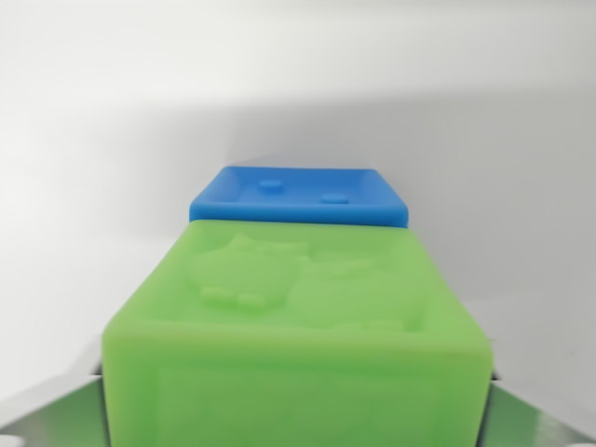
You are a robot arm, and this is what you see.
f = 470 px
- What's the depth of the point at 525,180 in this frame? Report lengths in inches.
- About 6.4 inches.
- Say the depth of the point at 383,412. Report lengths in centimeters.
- Looks like 7.5 centimeters.
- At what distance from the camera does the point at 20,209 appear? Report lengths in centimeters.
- Around 16.8 centimeters.
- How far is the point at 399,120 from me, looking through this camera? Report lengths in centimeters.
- About 15.8 centimeters.
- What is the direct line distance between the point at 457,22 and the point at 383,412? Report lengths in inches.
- That's roughly 4.9 inches.
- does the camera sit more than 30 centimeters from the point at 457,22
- No
